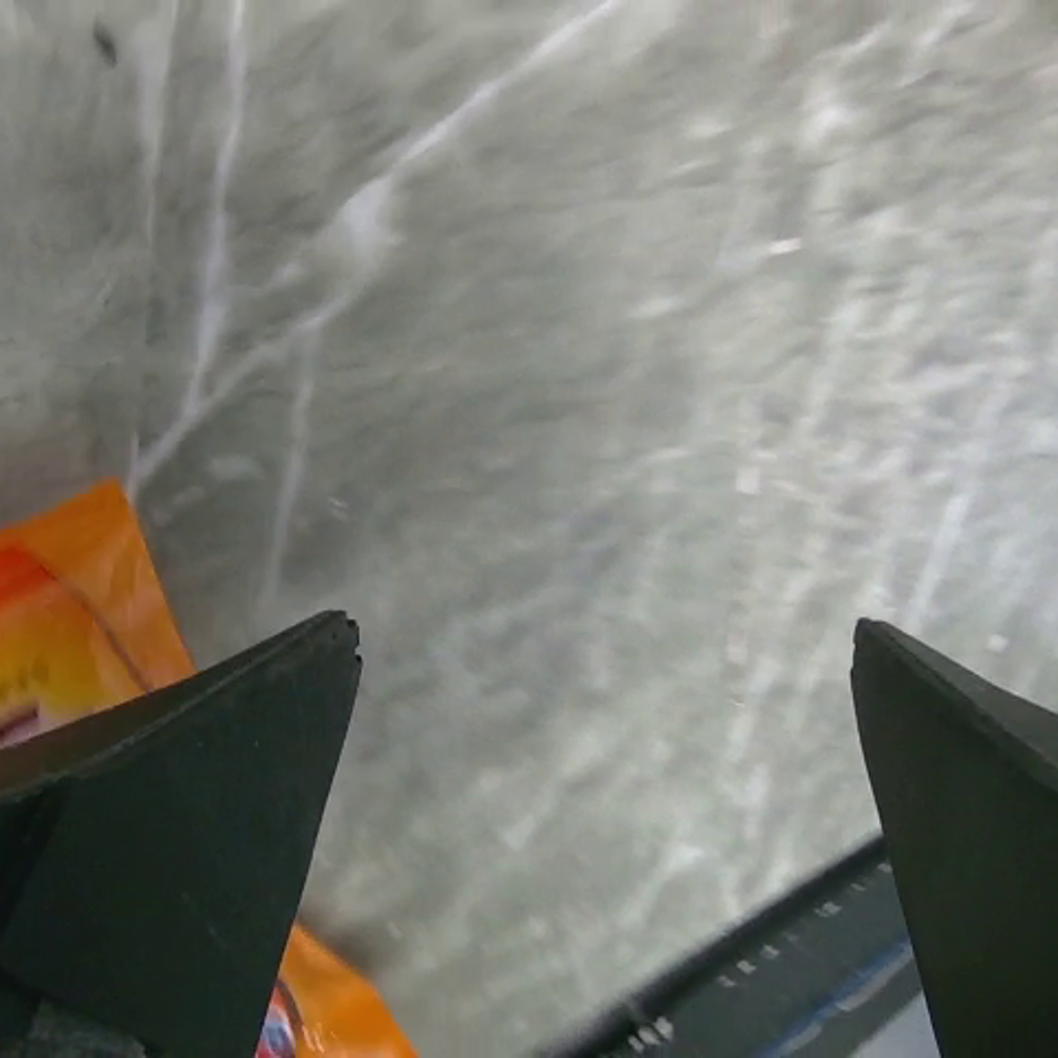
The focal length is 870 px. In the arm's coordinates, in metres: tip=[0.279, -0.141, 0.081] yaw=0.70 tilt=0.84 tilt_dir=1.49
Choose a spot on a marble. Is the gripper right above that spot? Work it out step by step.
Marble: at (618, 347)
Going straight down, the gripper lands at: (425, 531)
Gap right in the image ≈ 0.054 m
Gap up in the image ≈ 0.039 m
Image right, in the arm's axes = (cos(yaw), sin(yaw)) = (cos(0.70), sin(0.70)) = (0.765, 0.644)
Image up, in the arm's axes = (-sin(yaw), cos(yaw)) = (-0.644, 0.765)
Move = gap right × image right + gap up × image up = 0.054 × (0.765, 0.644) + 0.039 × (-0.644, 0.765) = (0.016, 0.065) m
Goal = tip + move = (0.279, -0.141) + (0.016, 0.065) = (0.295, -0.076) m
Distance to move = √(0.016² + 0.065²) = 0.067 m
Lined up (within 0.02 m)? 0.067 ≥ 0.02, so no
